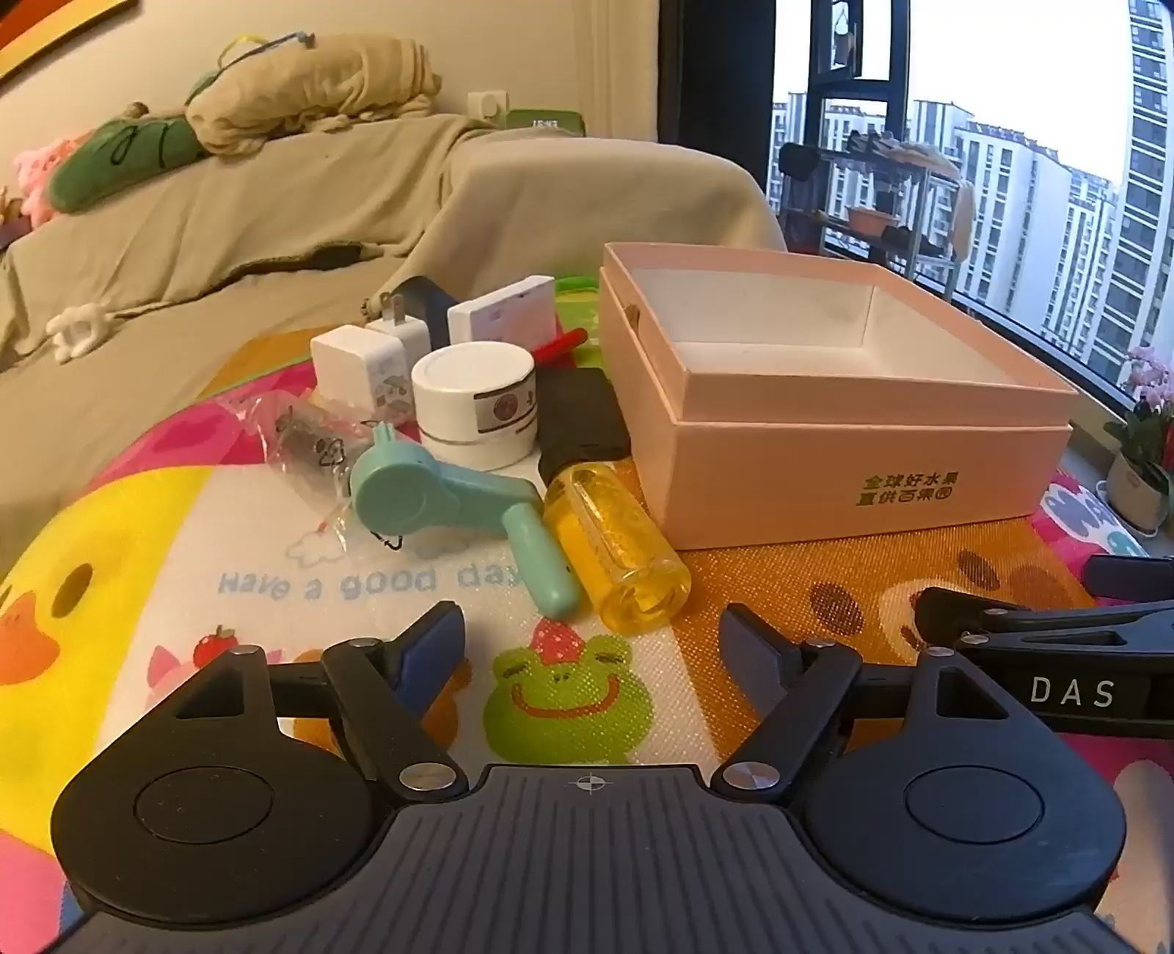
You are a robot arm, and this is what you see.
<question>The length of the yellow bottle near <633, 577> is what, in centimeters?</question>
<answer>6.1cm.</answer>
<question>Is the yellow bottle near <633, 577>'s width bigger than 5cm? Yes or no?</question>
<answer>No.</answer>
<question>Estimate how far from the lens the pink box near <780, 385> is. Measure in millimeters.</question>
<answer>164mm.</answer>
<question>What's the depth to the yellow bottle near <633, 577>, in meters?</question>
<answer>0.151m.</answer>
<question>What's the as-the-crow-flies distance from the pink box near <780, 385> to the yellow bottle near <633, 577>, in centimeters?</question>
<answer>7.6cm.</answer>
